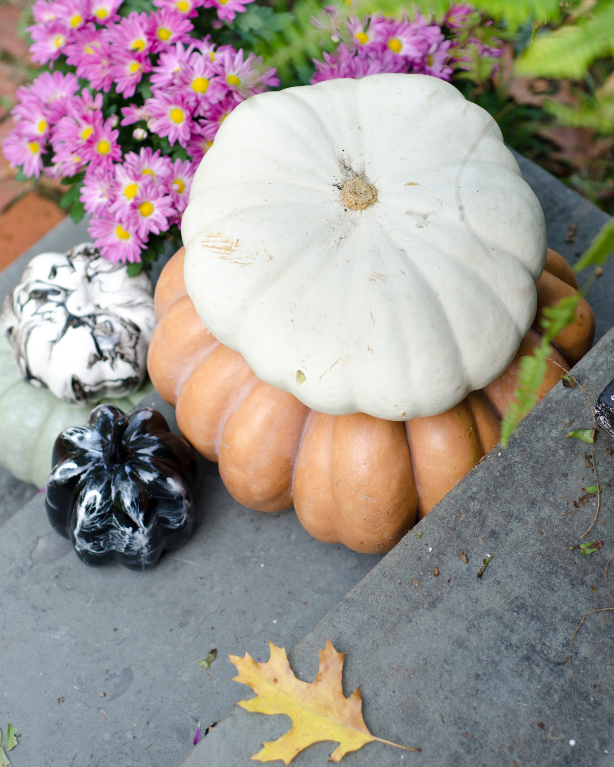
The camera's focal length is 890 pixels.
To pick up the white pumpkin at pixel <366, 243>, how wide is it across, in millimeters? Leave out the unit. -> 273
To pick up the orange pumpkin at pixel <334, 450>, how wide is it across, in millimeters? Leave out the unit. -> 306
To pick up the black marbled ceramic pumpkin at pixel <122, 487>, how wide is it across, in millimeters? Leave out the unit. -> 125
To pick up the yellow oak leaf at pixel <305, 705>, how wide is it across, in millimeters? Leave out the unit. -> 90
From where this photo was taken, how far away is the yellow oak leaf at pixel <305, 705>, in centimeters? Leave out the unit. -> 64.0
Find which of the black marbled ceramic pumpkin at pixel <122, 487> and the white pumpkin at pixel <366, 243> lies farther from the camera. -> black marbled ceramic pumpkin
